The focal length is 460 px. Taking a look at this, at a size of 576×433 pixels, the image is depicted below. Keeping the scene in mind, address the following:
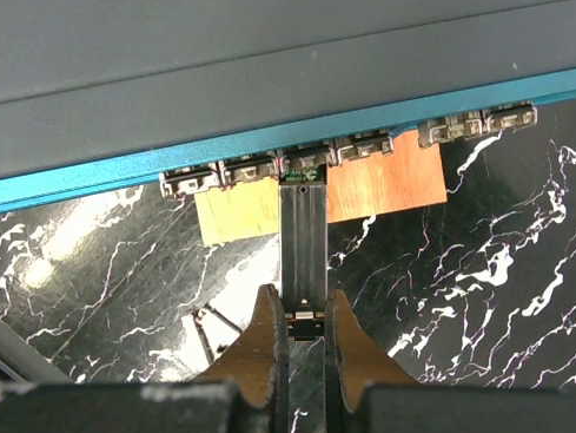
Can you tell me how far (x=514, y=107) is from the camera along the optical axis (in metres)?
0.112

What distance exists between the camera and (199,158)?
0.337ft

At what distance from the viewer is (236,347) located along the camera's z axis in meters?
0.094

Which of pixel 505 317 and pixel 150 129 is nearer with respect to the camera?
pixel 150 129

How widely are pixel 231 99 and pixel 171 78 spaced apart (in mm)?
13

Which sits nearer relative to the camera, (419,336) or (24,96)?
(24,96)

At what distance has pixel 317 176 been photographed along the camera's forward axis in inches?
5.22

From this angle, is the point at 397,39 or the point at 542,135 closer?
the point at 397,39

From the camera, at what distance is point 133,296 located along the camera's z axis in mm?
434

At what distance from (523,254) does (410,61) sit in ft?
1.248

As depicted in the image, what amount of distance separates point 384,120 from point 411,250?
0.338 m

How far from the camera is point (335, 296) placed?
13.2cm

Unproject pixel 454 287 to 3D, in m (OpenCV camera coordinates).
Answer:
(0.157, 0.067, 0.425)

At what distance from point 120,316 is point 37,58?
372 mm

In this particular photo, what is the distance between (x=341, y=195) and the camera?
1.353ft

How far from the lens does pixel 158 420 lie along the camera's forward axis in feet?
0.108

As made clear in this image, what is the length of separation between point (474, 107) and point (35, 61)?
0.096m

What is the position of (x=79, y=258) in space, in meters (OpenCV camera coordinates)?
(-0.192, 0.039, 0.434)

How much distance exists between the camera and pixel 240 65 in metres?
0.102

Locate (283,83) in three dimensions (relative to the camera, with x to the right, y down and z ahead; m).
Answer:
(-0.001, -0.029, 0.103)
